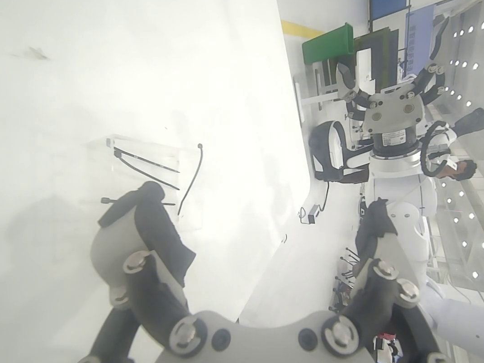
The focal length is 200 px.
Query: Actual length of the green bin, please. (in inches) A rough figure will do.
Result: 20 inches
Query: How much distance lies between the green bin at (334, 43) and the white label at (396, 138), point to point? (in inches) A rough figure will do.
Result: 89 inches
